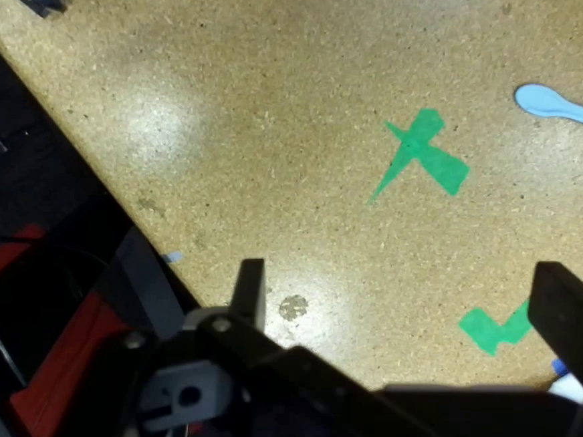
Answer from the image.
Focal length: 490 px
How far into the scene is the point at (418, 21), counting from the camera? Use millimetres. 307
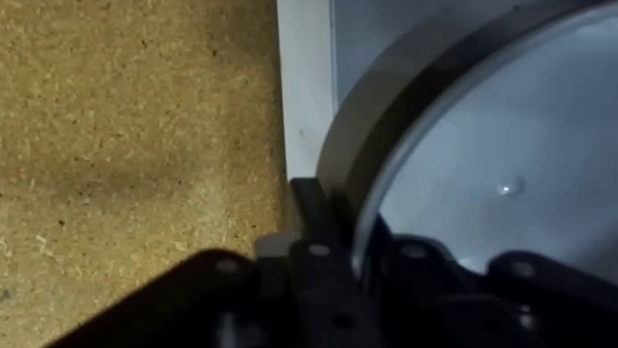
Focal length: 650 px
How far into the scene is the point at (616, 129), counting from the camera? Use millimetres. 196
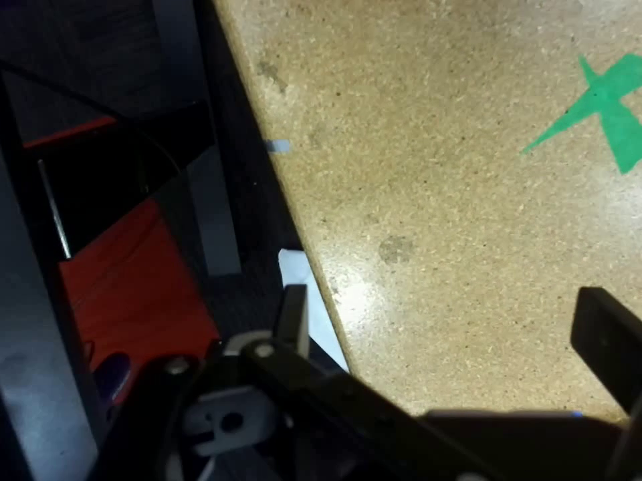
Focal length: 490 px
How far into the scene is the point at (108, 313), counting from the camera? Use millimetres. 988
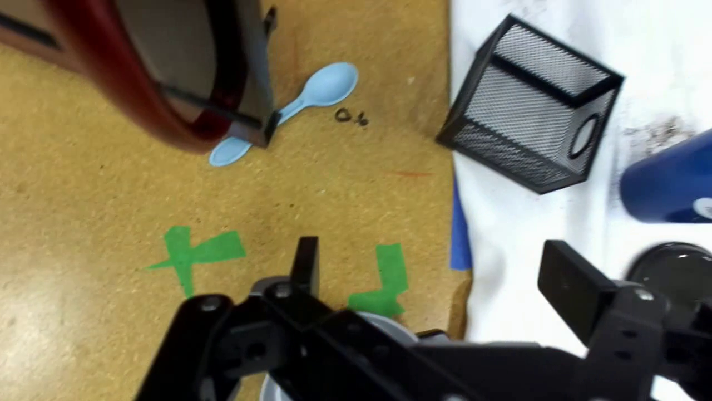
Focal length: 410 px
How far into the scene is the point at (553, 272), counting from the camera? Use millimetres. 150
